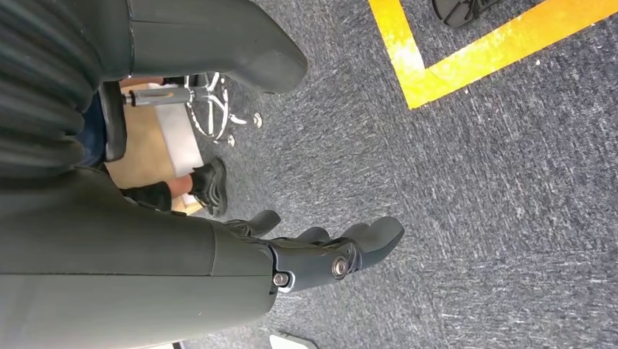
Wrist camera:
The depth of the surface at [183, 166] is 1.534 m.
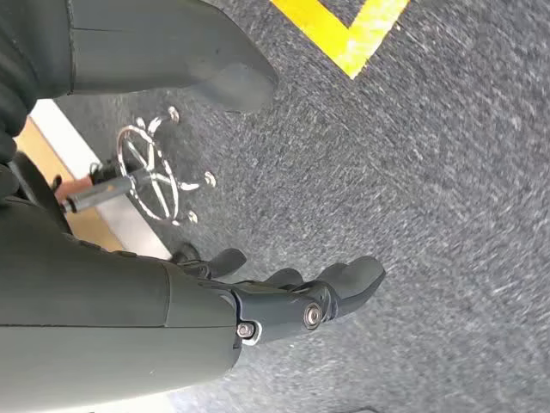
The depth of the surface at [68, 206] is 1.129 m.
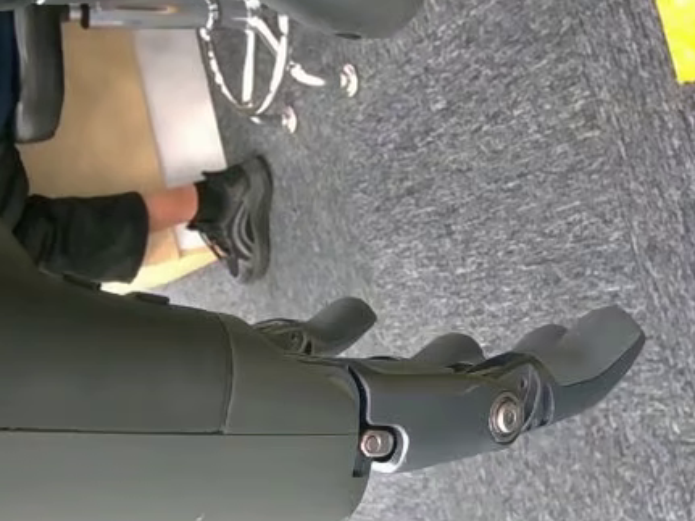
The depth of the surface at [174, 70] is 1.597 m.
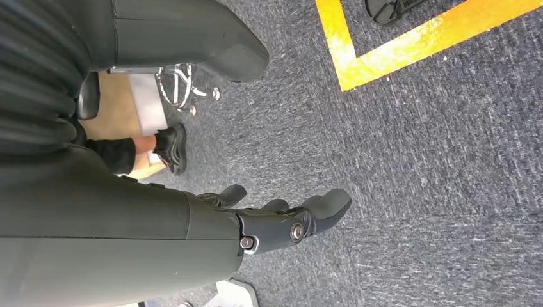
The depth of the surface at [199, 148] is 1.473 m.
